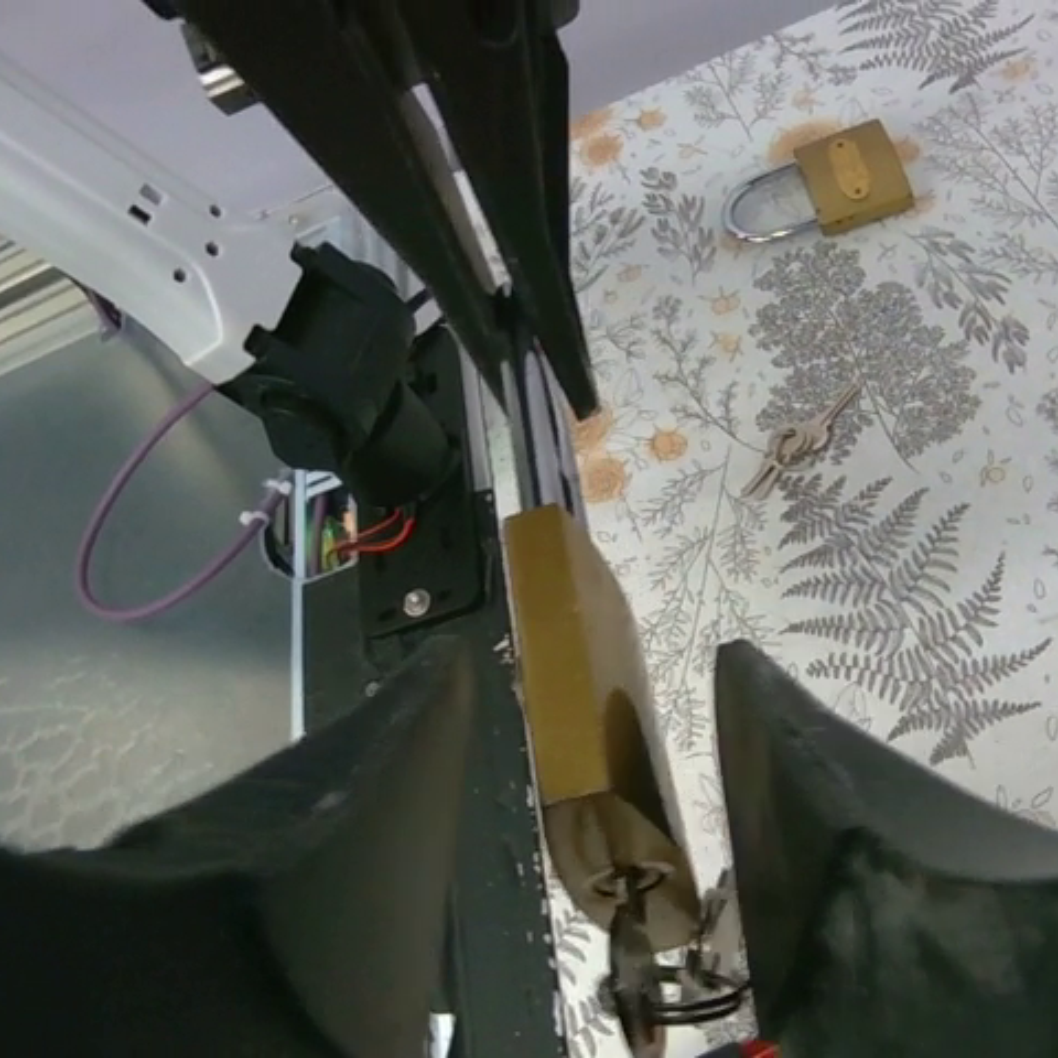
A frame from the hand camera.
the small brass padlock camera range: 52.1 cm
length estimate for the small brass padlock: 10.1 cm
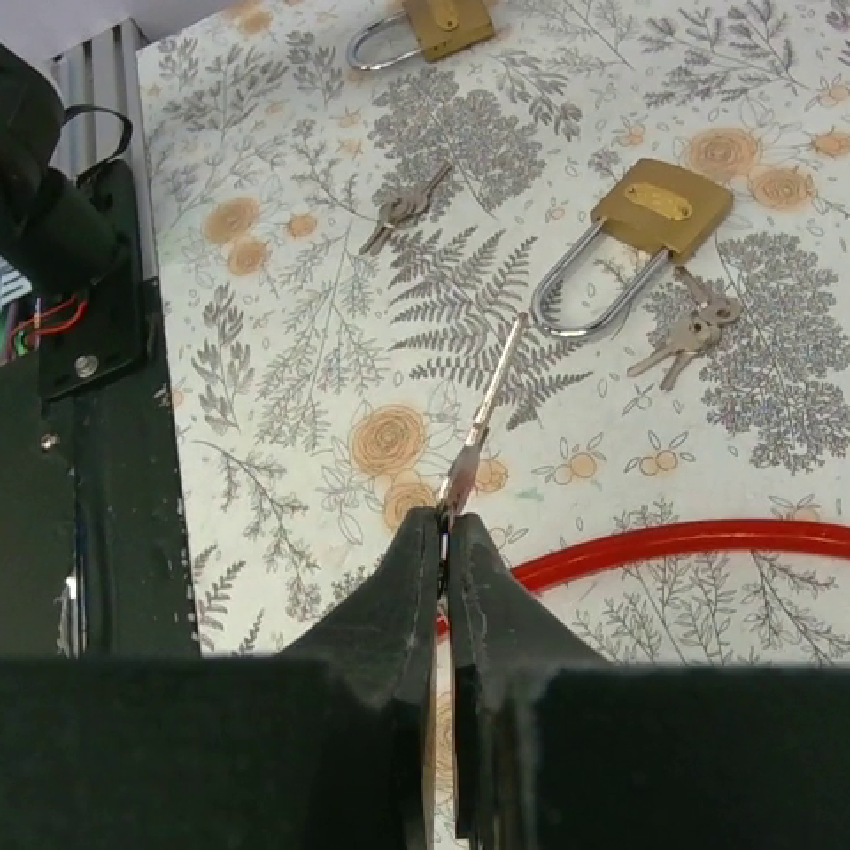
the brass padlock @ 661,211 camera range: 38.9 cm
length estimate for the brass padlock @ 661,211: 11.4 cm
